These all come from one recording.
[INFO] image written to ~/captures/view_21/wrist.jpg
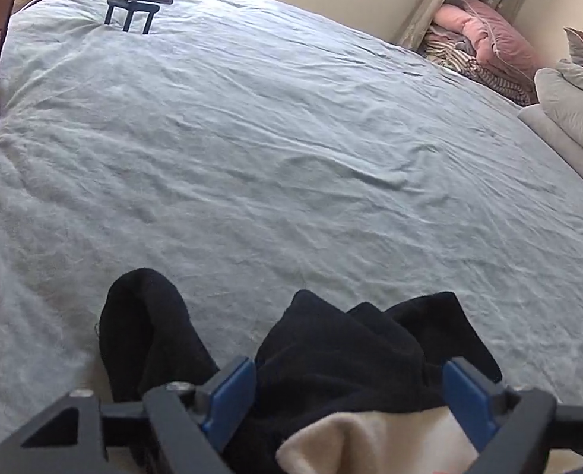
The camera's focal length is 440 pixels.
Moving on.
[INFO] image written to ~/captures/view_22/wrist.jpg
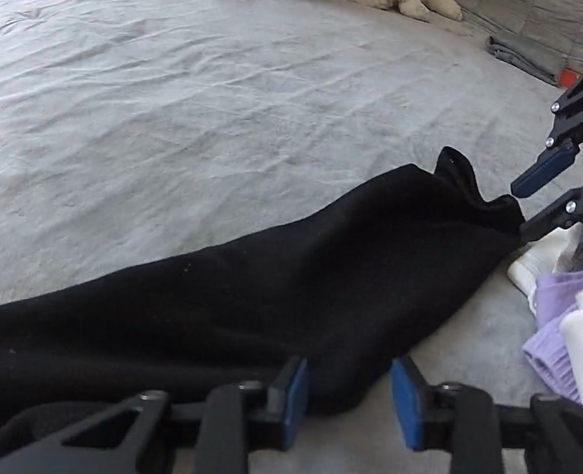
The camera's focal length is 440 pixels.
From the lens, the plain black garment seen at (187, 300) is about 7.3 inches away.
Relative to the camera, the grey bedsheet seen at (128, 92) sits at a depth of 14.7 inches.
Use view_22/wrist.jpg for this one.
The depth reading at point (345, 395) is 6.9 inches.
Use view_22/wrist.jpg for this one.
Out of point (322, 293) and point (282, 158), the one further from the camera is point (282, 158).
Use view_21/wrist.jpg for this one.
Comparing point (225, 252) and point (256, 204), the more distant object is point (256, 204).
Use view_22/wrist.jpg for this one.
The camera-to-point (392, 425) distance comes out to 6.8 inches.
